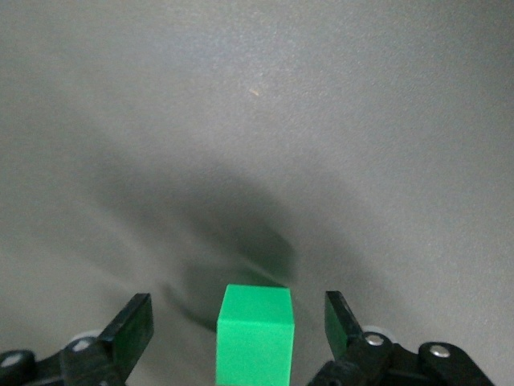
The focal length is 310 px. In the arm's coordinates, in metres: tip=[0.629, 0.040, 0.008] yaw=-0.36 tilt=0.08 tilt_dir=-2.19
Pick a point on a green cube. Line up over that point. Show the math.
Green cube: pixel (255, 322)
Spot straight below the gripper: (239, 314)
Error right in the picture ≈ 0.009 m
Error up in the picture ≈ 0.012 m (as if seen from straight overhead; perspective puts the point's pixel below the landing spot)
Picture right, in the arm's axes = (cos(yaw), sin(yaw)) = (cos(-0.36), sin(-0.36)) = (0.936, -0.352)
Picture up, in the arm's axes = (-sin(yaw), cos(yaw)) = (0.352, 0.936)
Move = error right × picture right + error up × picture up = 0.009 × (0.936, -0.352) + 0.012 × (0.352, 0.936) = (0.013, 0.008) m
New position = tip + move = (0.629, 0.040) + (0.013, 0.008) = (0.642, 0.048) m
Length of the move = √(0.013² + 0.008²) = 0.015 m
Lined up before the move (within 0.02 m)? 0.015 < 0.02, so yes
